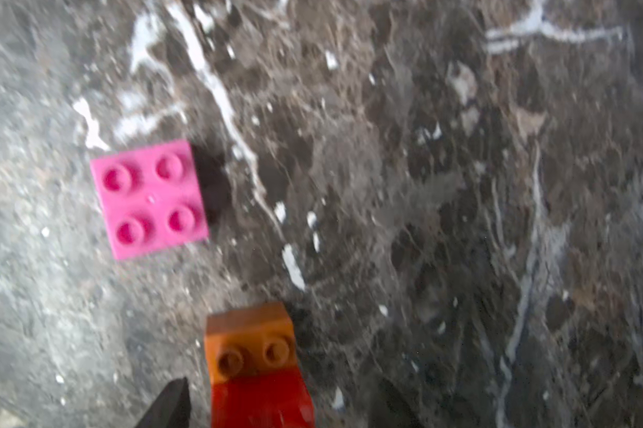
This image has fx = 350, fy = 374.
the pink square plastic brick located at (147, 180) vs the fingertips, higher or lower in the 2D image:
higher
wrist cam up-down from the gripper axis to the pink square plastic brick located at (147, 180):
0.04 m up
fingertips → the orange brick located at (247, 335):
0.03 m
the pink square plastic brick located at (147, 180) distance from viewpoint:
0.11 m
